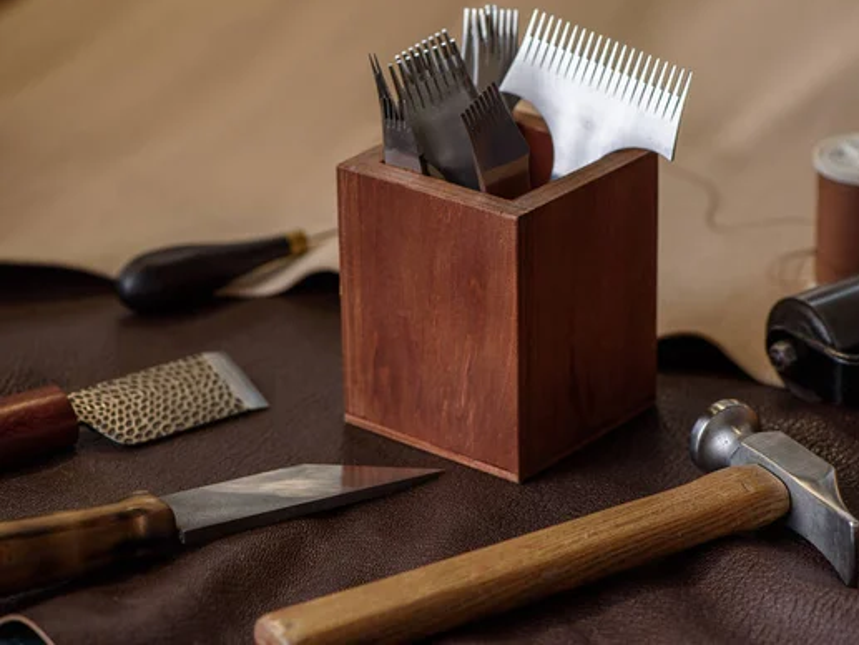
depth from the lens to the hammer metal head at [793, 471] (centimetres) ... 94
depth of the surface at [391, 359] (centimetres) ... 101
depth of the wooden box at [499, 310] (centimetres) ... 97
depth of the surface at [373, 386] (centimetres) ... 103
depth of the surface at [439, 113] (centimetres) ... 98
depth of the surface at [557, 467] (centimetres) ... 101
